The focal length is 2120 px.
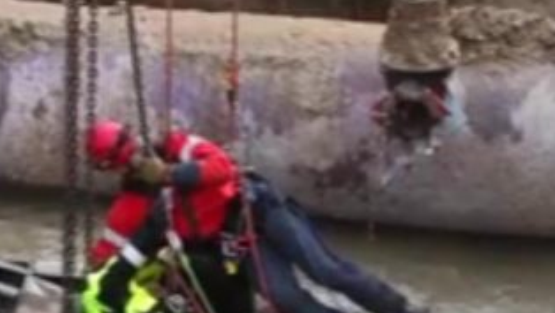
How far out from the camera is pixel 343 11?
13.2 m

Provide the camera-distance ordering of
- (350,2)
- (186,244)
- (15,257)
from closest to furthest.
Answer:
(186,244)
(15,257)
(350,2)

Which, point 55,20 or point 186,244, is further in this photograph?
point 55,20

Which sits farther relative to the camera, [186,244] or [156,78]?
[156,78]

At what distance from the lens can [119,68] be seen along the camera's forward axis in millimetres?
11104

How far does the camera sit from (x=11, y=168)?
11.3 m

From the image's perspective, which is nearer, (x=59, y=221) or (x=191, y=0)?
(x=59, y=221)

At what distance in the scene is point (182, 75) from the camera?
1109cm

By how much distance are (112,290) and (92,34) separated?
1388mm

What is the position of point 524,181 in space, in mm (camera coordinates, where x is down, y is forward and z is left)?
(126, 10828, -1256)

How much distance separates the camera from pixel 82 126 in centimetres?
1062

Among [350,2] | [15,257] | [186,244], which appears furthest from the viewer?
[350,2]

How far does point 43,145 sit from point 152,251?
284 cm

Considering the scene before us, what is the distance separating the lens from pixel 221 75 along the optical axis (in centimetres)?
1103

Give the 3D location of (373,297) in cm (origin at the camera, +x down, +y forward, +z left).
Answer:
(61, 922, -42)

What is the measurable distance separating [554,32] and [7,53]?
2.88 meters

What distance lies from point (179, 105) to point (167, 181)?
2590 mm

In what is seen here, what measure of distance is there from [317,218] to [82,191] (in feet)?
4.79

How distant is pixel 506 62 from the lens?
1100 centimetres

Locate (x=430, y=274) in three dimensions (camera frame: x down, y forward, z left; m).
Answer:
(0.60, 10.79, -0.78)

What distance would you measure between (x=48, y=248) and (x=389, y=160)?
1796 millimetres

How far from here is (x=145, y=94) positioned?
11.1 m

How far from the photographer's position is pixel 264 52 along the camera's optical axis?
11077 mm
